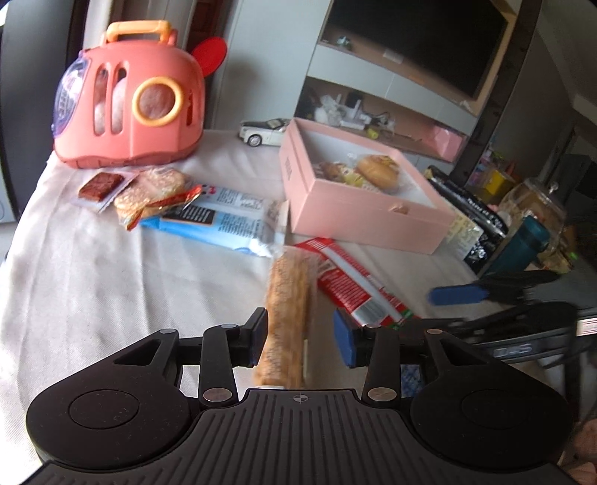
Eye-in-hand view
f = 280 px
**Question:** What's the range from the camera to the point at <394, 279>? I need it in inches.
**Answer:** 11 inches

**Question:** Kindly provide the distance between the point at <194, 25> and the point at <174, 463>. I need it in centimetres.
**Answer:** 172 centimetres

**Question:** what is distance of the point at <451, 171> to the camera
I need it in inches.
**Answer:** 94 inches

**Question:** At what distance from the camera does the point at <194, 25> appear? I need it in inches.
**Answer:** 43 inches

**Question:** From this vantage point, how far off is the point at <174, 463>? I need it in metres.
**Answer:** 0.04 metres

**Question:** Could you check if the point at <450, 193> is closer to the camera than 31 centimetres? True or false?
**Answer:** false

